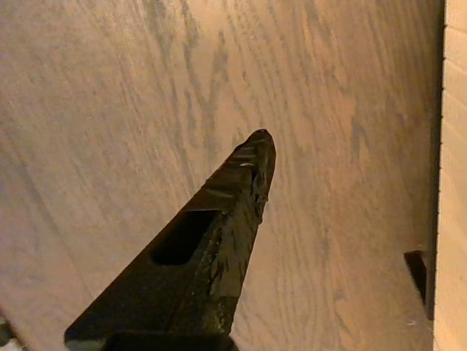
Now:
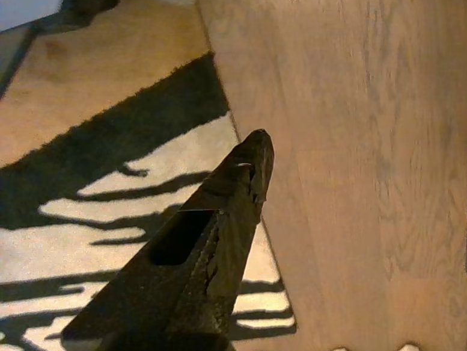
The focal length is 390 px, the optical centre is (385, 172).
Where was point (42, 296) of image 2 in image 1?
out of view
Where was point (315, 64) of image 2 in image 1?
[98, 170]
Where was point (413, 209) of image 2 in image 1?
[288, 341]
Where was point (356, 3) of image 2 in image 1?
[152, 82]
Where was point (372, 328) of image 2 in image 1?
out of view
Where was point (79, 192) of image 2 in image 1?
out of view
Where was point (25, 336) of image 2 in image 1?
out of view
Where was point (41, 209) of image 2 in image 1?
out of view
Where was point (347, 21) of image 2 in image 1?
[142, 108]
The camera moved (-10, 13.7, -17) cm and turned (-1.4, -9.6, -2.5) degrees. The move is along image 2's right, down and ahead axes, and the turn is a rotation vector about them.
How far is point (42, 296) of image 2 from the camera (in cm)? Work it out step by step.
Same point in image 1: out of view, so can't triangulate
Estimated depth ≈ 72.3 cm
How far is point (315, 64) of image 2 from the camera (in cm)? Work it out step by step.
Same point in image 1: (98, 170)
Lens distortion: small
Corrected for the turn = (98, 170) rotated by (1.4, 9.6, 2.5) degrees = (189, 151)
Disparity in x = 189 - 315 = -126 px
Pixels from centre = 189 - 385 = -196 px
Depth = (focal length * move right - pixels from centre * move ahead) / disparity = (390 * (-10) - (-196) * (-17)) / (-126) = (-3900 - 3332) / (-126) = -7232 / (-126) = 57.4 cm
